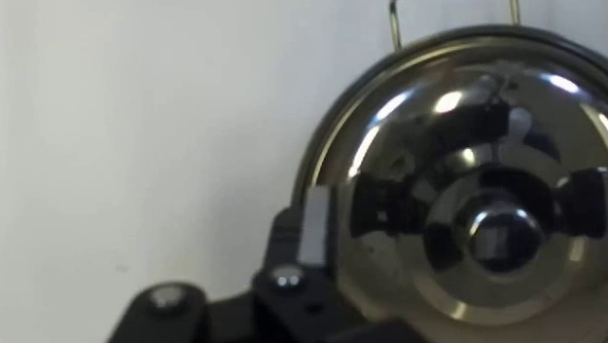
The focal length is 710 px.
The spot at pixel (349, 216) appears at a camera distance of 17.3 centimeters.
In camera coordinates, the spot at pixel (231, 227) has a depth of 21.9 centimeters.
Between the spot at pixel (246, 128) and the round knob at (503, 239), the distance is 8.4 centimeters.
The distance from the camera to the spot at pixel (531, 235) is 16.6 centimeters.
